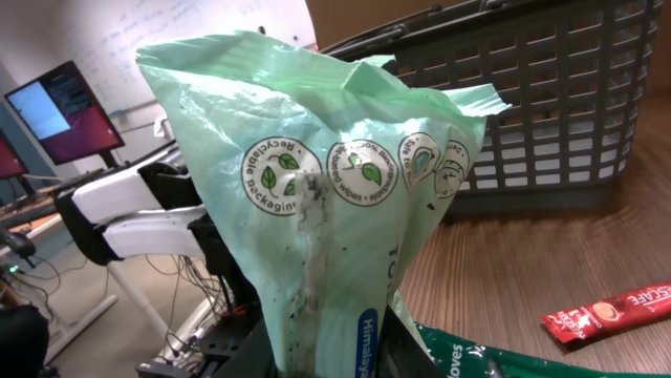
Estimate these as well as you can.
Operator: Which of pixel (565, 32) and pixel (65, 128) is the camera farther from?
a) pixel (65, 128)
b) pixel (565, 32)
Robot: a)
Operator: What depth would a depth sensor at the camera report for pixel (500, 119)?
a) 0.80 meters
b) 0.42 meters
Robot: b)
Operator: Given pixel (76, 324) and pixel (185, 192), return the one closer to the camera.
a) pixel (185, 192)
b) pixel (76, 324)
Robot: a)
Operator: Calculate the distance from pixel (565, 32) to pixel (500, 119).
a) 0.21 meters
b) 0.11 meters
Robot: b)
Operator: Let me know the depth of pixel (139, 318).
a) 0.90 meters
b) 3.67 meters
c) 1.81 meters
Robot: c)
